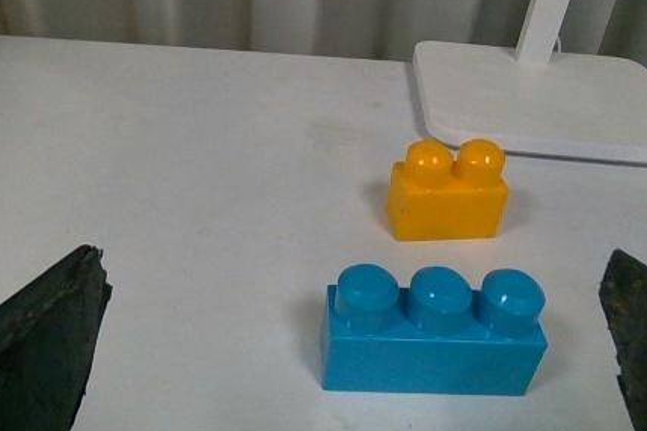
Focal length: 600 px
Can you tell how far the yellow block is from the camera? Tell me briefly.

Depth: 0.35 meters.

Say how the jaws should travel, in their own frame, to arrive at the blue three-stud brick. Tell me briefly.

0.05 meters right, 0.13 meters down and 0.11 meters forward, relative to the hand.

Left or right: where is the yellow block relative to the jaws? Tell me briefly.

I'd say right.

